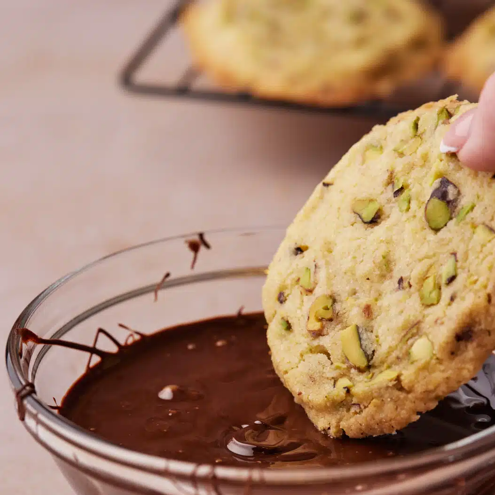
| the chopped pistachio piece at (441,203) distance from the melted dark chocolate at (247,401) | 6.9 cm |
| the chopped pistachio piece at (441,203) physical width | 0.6 cm |
| the chopped pistachio piece at (441,203) real-world length | 1.1 cm |
